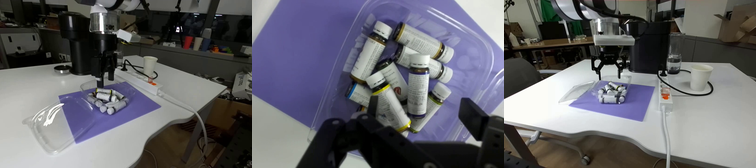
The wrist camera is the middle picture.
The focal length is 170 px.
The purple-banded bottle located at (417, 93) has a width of 1.0 inches.
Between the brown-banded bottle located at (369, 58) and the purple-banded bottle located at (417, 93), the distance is 2.8 inches.
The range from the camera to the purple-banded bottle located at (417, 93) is 8.0 inches.
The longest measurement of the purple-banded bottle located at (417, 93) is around 3.2 inches.
